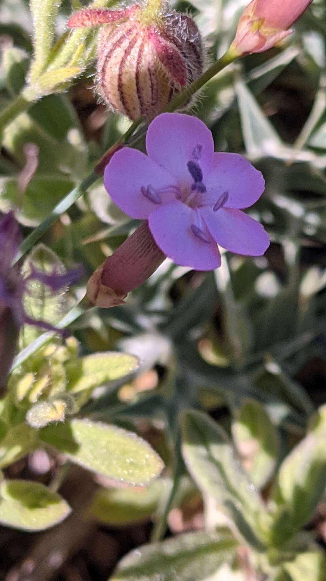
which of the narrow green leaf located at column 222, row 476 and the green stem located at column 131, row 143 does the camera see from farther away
The narrow green leaf.
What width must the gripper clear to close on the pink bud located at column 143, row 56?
1.1 cm.
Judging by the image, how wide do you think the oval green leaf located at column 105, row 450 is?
0.5 cm.
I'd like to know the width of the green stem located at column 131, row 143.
0.1 cm.
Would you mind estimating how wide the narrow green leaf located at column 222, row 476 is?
0.6 cm.
